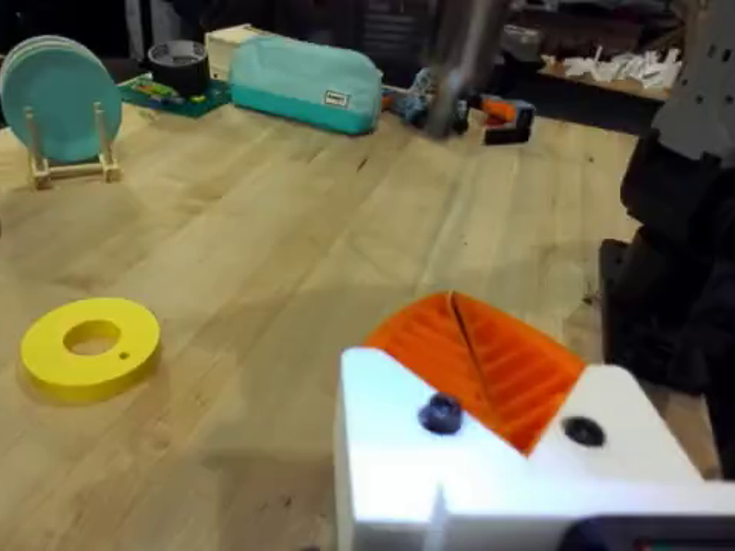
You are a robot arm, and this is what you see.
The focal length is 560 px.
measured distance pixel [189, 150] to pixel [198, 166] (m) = 0.047
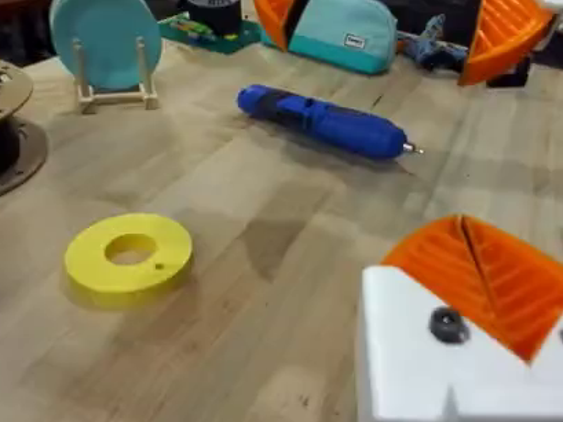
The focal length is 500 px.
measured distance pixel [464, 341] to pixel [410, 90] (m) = 0.672
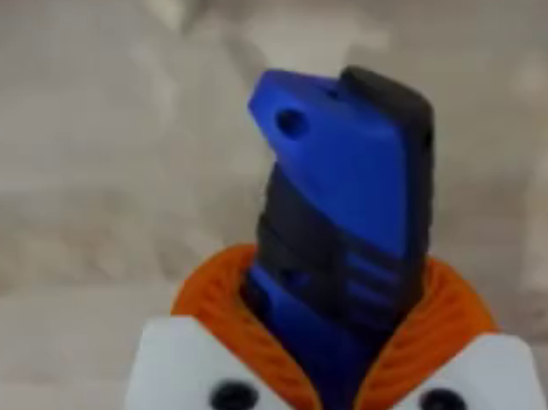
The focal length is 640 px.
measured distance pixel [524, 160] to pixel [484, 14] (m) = 0.070
